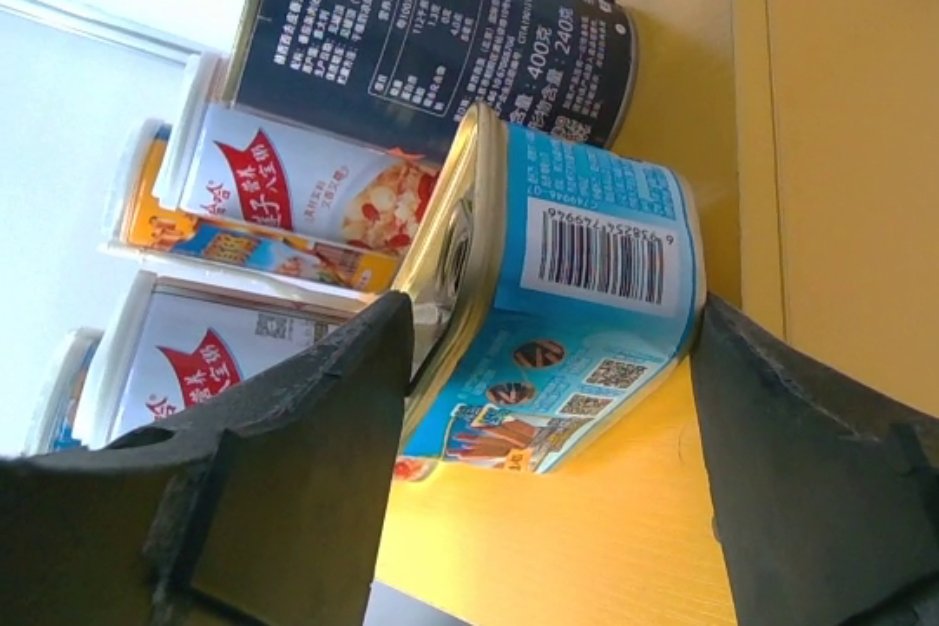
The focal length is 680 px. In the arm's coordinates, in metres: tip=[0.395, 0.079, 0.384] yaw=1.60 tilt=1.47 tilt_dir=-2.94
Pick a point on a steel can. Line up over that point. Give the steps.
Steel can: pixel (552, 274)
Going straight down, the gripper lands at: (552, 303)
Gap right in the picture ≈ 0.023 m
Gap up in the picture ≈ -0.004 m
Picture right, in the arm's axes = (cos(yaw), sin(yaw)) = (cos(1.60), sin(1.60)) = (-0.029, 1.000)
Picture up, in the arm's axes = (-sin(yaw), cos(yaw)) = (-1.000, -0.029)
Move = gap right × picture right + gap up × picture up = 0.023 × (-0.029, 1.000) + (-0.004) × (-1.000, -0.029) = (0.003, 0.023) m
New position = tip + move = (0.395, 0.079) + (0.003, 0.023) = (0.398, 0.102) m
Length of the move = √(0.003² + 0.023²) = 0.023 m
Lined up before the move (within 0.02 m)? 0.023 ≥ 0.02, so no
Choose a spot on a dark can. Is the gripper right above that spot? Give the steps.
Dark can: pixel (387, 18)
Going straight down, the gripper lands at: (552, 303)
Gap right in the picture ≈ -0.012 m
Gap up in the picture ≈ 0.073 m
Picture right, in the arm's axes = (cos(yaw), sin(yaw)) = (cos(1.60), sin(1.60)) = (-0.029, 1.000)
Picture up, in the arm's axes = (-sin(yaw), cos(yaw)) = (-1.000, -0.029)
Move = gap right × picture right + gap up × picture up = -0.012 × (-0.029, 1.000) + 0.073 × (-1.000, -0.029) = (-0.073, -0.014) m
New position = tip + move = (0.395, 0.079) + (-0.073, -0.014) = (0.322, 0.065) m
Length of the move = √((-0.073)² + (-0.014)²) = 0.074 m
Lined up (within 0.02 m)? 0.074 ≥ 0.02, so no
